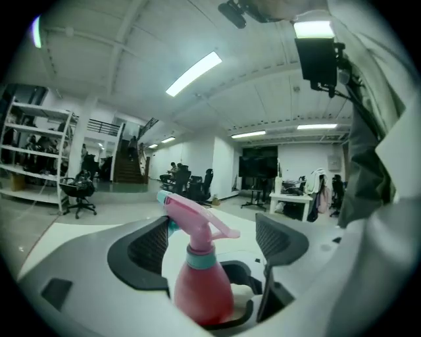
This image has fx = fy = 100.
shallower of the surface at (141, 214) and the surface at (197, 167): surface at (141, 214)
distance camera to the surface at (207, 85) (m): 1.75
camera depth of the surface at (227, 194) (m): 3.75
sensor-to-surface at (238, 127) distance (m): 3.45
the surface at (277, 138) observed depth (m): 3.60
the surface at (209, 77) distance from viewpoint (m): 1.55
